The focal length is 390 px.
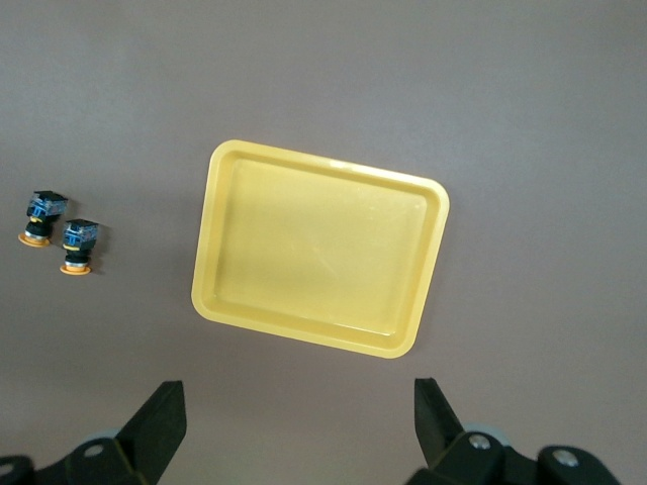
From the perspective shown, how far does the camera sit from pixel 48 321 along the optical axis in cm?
62.7

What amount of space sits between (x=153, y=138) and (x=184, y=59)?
0.395 feet

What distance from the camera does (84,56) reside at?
55.1 centimetres

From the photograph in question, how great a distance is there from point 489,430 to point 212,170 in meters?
0.573

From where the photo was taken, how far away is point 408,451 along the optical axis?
0.621 meters

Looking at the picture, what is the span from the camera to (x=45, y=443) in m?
0.667

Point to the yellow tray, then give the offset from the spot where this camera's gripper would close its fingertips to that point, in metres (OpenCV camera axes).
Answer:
(321, 248), offset (0.005, -0.054, 0.412)

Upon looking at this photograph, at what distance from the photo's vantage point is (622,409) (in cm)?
58.4

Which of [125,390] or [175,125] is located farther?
[125,390]

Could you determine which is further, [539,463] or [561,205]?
[561,205]

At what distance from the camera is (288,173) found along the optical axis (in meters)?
0.560

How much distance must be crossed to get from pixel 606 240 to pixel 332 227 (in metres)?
0.385

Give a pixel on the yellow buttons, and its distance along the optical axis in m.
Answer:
(41,216), 0.561 m

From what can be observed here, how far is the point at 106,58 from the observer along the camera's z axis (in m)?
0.549

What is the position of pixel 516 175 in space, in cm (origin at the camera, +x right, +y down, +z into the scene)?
(26.2, -9.5, 53.7)

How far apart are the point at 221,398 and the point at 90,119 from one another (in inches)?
18.49

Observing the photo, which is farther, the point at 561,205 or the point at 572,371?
the point at 572,371

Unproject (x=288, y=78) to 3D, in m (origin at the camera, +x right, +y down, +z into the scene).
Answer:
(-0.051, -0.228, 0.536)

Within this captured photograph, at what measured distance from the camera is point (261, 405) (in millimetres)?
626
